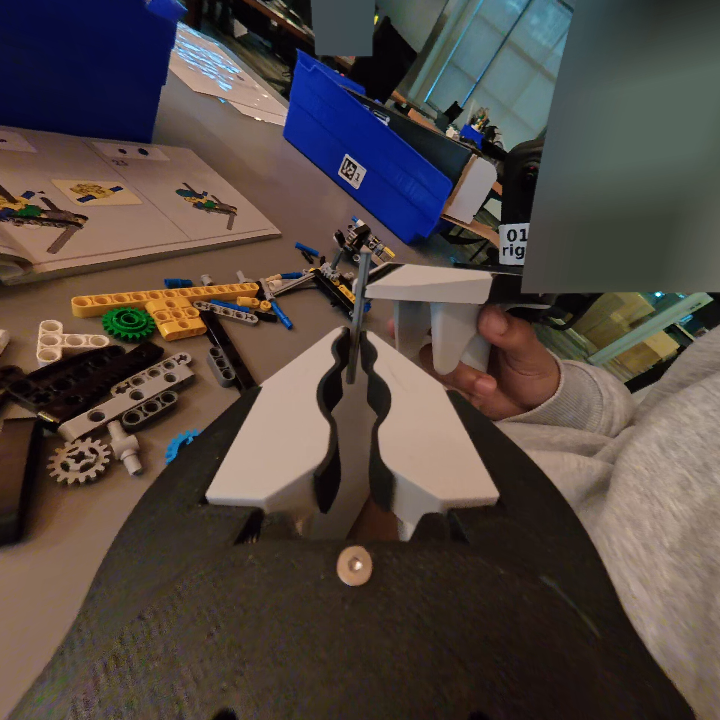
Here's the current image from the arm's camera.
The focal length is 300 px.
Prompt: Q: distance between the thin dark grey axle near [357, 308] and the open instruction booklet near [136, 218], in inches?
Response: 7.1 in

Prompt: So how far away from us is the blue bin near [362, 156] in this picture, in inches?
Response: 17.1 in

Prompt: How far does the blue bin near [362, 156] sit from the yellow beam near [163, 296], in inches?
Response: 15.0 in

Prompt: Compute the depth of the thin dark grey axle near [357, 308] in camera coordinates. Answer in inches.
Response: 5.5 in

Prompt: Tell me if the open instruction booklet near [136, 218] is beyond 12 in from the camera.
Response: no

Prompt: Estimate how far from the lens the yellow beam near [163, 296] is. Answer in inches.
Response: 6.9 in

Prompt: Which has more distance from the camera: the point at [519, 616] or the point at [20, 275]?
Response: the point at [20, 275]

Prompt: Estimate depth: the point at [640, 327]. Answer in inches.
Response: 127.1 in

